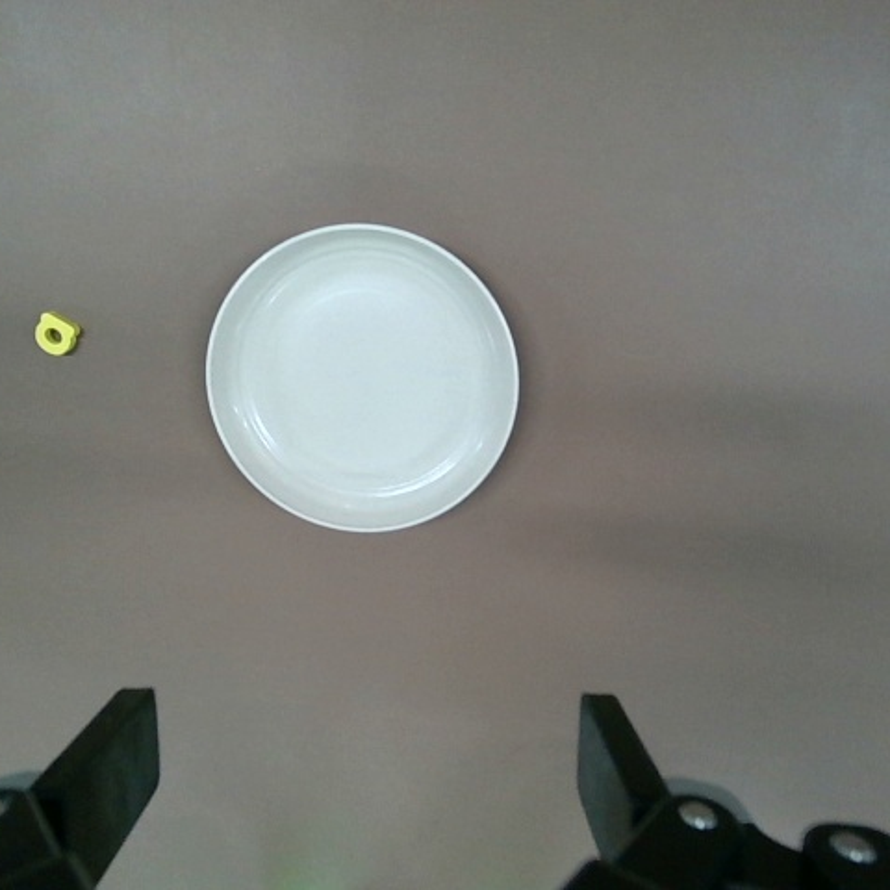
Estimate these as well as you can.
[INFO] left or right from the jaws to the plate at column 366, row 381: left
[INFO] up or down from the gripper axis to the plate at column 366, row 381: up
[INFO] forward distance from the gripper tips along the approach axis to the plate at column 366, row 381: 32 centimeters
